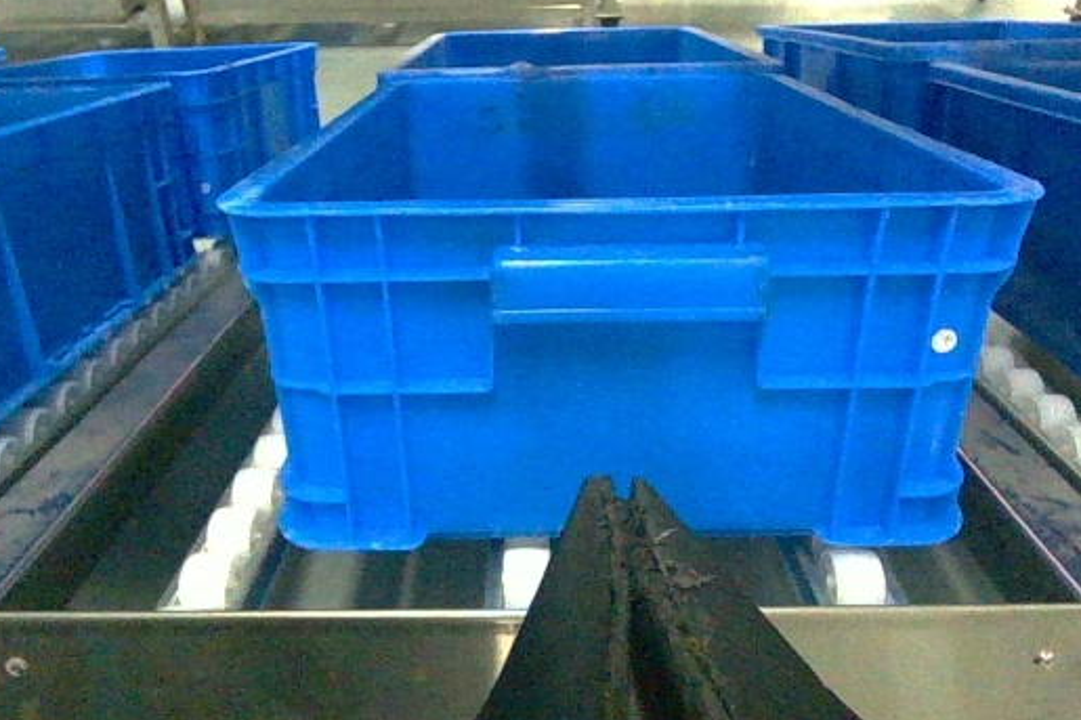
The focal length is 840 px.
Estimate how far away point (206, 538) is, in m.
0.416
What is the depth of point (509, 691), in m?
0.066
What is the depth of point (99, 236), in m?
0.639
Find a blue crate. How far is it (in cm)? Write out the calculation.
Pixel: (674, 278)
Endpoints: (263, 308), (990, 305)
Span in the image = sqrt((990 - 263)**2 + (308 - 305)**2) = 727 px
Real span ~ 29.1 cm
Depth = focal length * real span / span in the image = 840 * 29.1 / 727 = 33.6 cm
